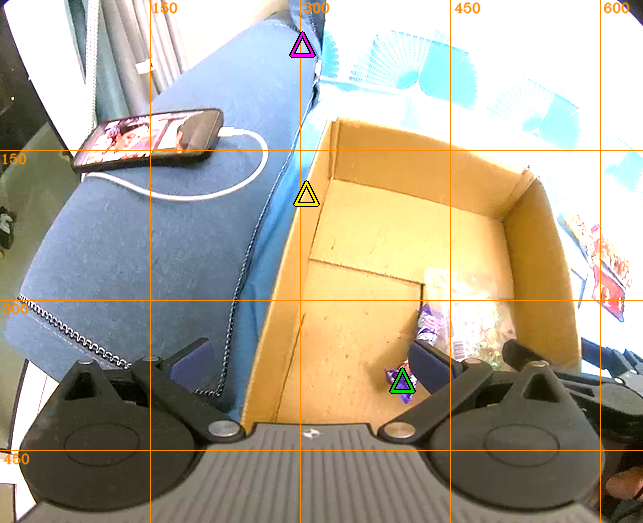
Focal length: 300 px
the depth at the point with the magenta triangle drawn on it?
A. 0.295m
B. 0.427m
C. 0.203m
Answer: B. 0.427m
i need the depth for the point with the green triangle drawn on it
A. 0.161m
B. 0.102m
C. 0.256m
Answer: C. 0.256m
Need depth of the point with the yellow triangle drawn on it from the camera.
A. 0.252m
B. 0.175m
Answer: A. 0.252m
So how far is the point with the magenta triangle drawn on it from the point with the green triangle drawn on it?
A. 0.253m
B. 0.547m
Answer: B. 0.547m
